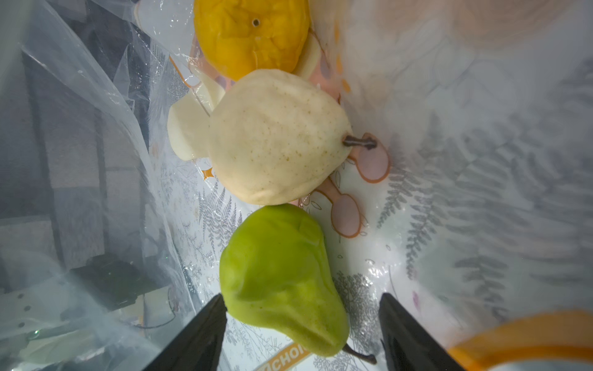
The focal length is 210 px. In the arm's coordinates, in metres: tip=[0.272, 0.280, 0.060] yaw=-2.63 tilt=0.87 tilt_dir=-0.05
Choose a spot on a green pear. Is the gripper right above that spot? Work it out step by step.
Green pear: pixel (279, 279)
Going straight down, the gripper lands at: (357, 271)
Offset right in the image ≈ -0.014 m
Offset up in the image ≈ 0.006 m, ignoring height (the point only appears below the landing spot because of the viewpoint)
Image right, in the arm's axes = (cos(yaw), sin(yaw)) = (cos(-2.63), sin(-2.63)) = (-0.872, -0.490)
Image up, in the arm's axes = (-sin(yaw), cos(yaw)) = (0.490, -0.872)
Move = offset right × image right + offset up × image up = -0.014 × (-0.872, -0.490) + 0.006 × (0.490, -0.872) = (0.015, 0.002) m
Target = tip + move = (0.272, 0.280) + (0.015, 0.002) = (0.287, 0.282) m
Length of the move = √(0.015² + 0.002²) = 0.015 m
Lined up (within 0.02 m)? 0.015 < 0.02, so yes
